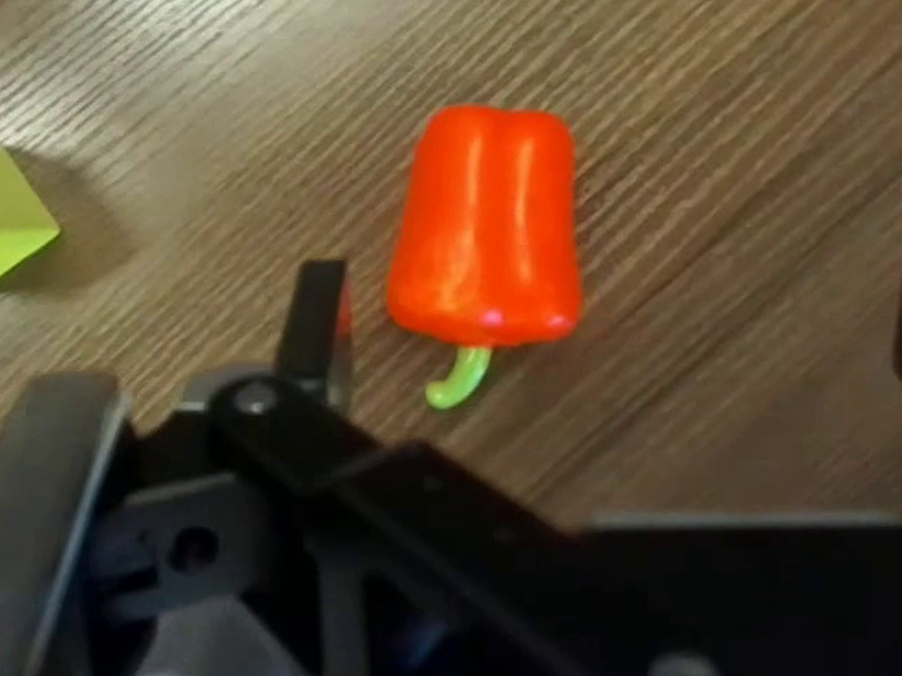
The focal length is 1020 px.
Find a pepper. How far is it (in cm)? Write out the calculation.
Position in the image: (488, 233)
Edges: (484, 107), (484, 374)
Apparent size = 374 − 107 = 267 px
Physical size ≈ 6.7 cm
Distance = focal length × physical size ÷ apparent size = 1020 × 6.7 ÷ 267 = 25.6 cm
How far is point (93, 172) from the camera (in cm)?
27.4
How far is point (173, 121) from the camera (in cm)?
27.6
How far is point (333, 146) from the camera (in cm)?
27.8
